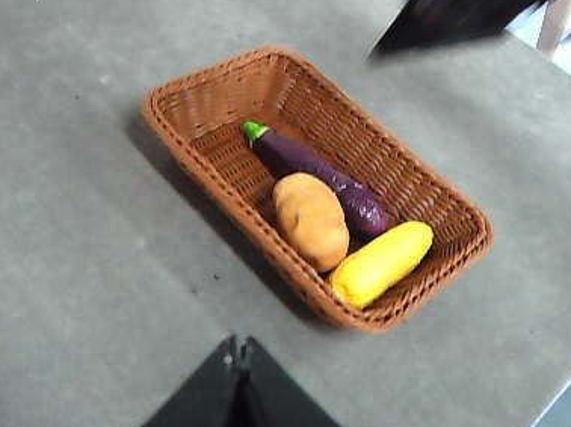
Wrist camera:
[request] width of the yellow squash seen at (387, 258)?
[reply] I'd put it at 3.8 centimetres.
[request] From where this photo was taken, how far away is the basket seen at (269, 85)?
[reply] It's 70.9 centimetres away.
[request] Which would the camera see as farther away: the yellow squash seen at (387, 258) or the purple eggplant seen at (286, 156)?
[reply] It would be the purple eggplant.
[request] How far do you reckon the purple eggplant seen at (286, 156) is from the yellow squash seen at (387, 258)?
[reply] Roughly 15.1 centimetres in a straight line.
